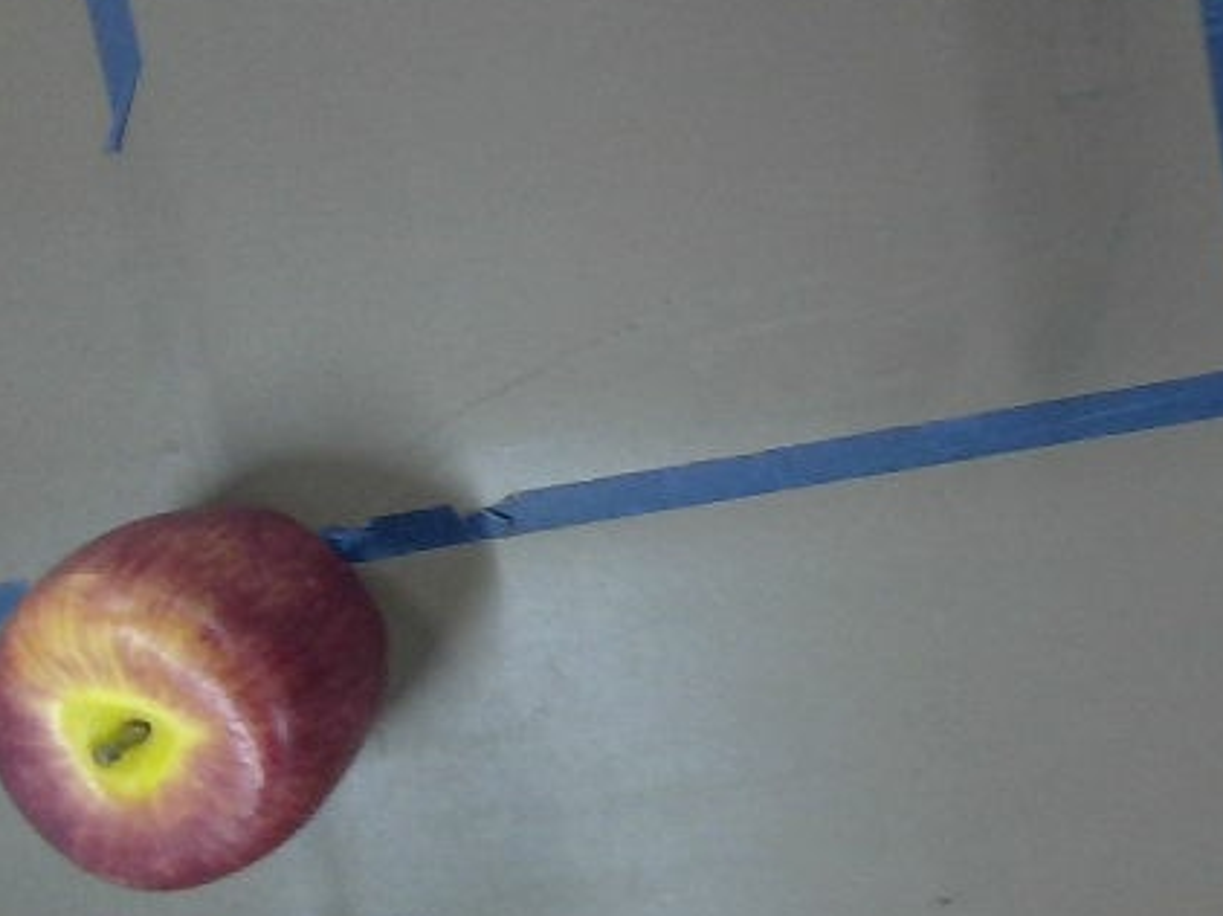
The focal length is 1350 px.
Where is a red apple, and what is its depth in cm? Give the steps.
Location: (186, 682)
Edges: (61, 565), (309, 813)
Apparent span = √((309 − 61)² + (813 − 565)²) = 351 px
Physical span ≈ 6.9 cm
Depth = focal length × physical span / apparent span = 1350 × 6.9 / 351 = 26.5 cm
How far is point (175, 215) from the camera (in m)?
0.310
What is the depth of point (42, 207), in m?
0.312
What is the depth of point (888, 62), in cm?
28.9
